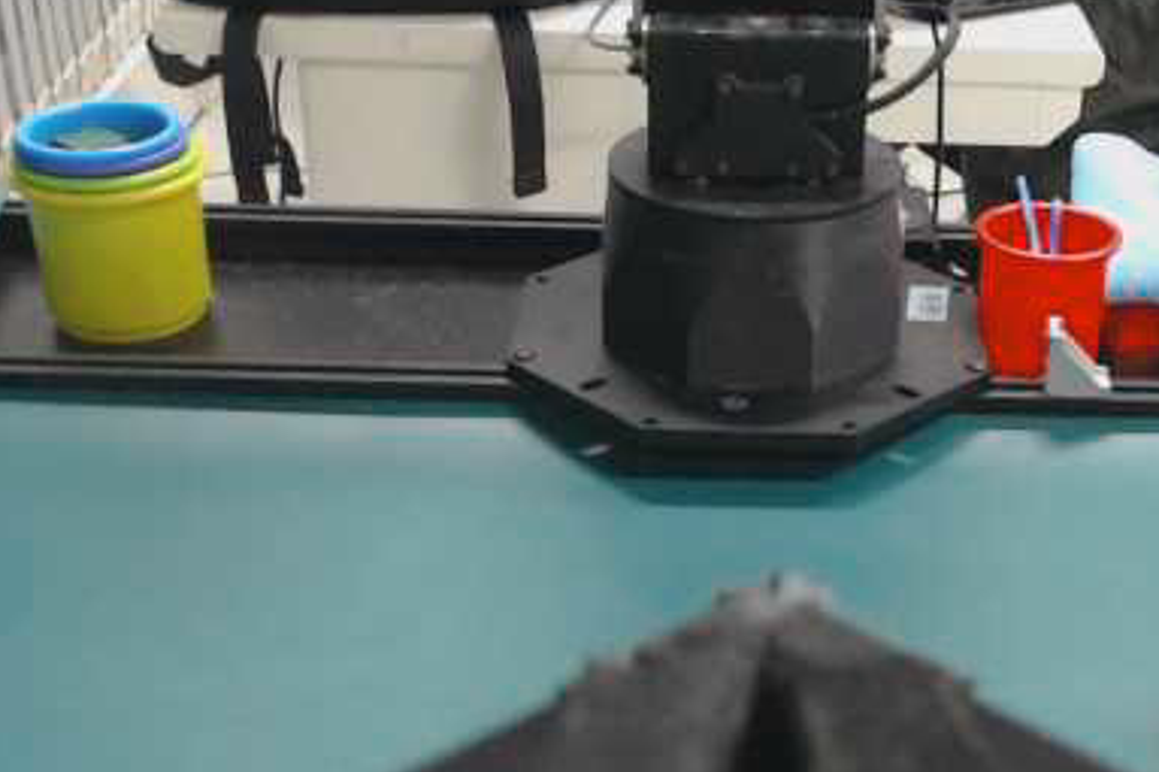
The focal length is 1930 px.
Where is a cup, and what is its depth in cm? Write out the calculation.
Pixel: (1033, 286)
Edge pixels: (981, 292), (1106, 292)
Apparent size = 1106 − 981 = 125 px
Real size ≈ 5.3 cm
Distance = focal length × real size ÷ apparent size = 1930 × 5.3 ÷ 125 = 81.8 cm
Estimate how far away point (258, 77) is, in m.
1.389
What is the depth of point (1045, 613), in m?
0.701
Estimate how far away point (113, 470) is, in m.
0.774
